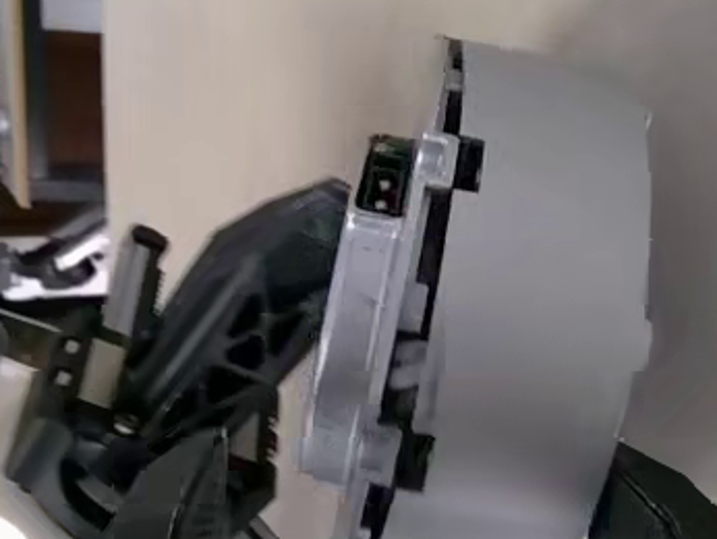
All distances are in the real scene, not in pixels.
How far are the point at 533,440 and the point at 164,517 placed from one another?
0.039 m

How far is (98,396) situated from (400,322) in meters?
0.096

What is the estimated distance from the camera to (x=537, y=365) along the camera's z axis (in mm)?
86

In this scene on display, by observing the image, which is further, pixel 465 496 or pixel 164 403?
pixel 164 403

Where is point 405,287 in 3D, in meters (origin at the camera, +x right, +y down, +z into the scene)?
(0.005, 0.002, 0.091)

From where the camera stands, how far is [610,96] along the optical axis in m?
0.107

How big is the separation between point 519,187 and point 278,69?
18.1 centimetres

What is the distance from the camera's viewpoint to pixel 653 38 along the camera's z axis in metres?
0.126

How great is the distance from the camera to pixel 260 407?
0.542 ft

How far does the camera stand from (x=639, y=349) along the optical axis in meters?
0.088

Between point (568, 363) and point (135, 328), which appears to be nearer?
point (568, 363)

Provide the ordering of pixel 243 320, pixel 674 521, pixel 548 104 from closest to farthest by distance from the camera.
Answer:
pixel 674 521 < pixel 548 104 < pixel 243 320

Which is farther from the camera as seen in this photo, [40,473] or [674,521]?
[40,473]

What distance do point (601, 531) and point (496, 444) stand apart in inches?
0.79

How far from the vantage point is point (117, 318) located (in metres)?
0.185

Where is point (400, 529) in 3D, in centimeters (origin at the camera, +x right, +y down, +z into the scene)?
(0.5, 2.9, 9.0)

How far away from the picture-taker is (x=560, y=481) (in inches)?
3.44

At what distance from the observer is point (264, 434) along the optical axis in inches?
6.97

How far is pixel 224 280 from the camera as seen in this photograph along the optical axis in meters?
0.146

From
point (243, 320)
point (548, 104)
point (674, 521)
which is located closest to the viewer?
point (674, 521)

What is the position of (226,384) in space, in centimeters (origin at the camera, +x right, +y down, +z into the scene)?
(-2.6, 2.3, 15.8)
